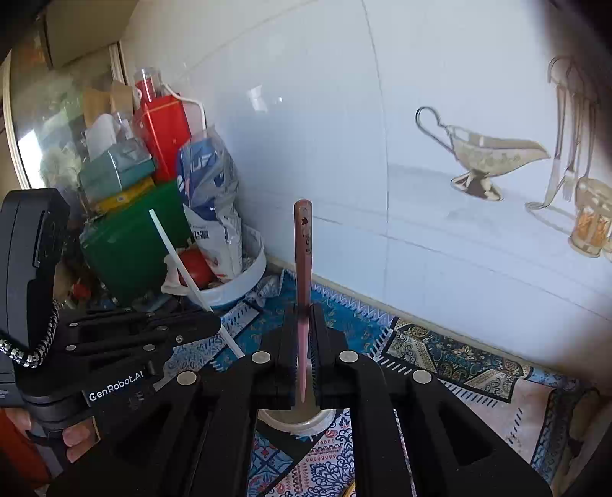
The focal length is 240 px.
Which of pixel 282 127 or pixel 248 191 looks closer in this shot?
pixel 282 127

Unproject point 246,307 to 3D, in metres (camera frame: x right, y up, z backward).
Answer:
(-0.106, -0.110, -0.461)

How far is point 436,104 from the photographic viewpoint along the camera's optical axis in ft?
0.498

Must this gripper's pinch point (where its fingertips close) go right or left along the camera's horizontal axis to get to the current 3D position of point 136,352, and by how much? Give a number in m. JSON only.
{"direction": "left", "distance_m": 0.083}

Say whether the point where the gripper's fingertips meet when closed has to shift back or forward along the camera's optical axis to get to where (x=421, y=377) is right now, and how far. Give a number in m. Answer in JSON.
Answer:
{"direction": "back", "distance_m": 0.068}

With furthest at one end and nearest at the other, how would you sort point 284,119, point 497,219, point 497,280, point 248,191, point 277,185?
point 248,191 → point 277,185 → point 284,119 → point 497,280 → point 497,219

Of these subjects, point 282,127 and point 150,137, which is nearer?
point 282,127

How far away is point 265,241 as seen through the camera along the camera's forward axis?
0.484 meters

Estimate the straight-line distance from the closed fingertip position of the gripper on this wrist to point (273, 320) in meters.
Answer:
0.313

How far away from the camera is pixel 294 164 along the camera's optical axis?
0.312 meters

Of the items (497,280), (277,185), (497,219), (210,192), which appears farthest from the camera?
(277,185)

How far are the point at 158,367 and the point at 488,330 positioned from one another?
1.174ft

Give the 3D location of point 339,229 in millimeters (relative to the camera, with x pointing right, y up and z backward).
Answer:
(56, 33, -331)

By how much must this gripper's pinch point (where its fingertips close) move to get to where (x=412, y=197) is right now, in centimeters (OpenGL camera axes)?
(12.0, 9.5, -9.8)

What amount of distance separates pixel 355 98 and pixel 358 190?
110 millimetres

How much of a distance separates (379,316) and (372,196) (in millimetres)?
180

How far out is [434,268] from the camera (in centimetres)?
25.5

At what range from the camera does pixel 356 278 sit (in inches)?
14.39

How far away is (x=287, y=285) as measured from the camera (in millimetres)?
473

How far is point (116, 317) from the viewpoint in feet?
0.424

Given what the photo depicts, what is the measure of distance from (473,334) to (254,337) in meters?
0.361

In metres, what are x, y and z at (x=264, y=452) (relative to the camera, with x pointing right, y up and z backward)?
(-0.048, -0.275, -0.235)

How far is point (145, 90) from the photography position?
0.350m

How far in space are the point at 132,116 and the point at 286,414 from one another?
2.160 ft

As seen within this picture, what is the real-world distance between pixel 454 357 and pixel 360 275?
209 millimetres

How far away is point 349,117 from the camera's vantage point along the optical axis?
0.218m

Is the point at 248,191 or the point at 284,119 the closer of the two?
the point at 284,119
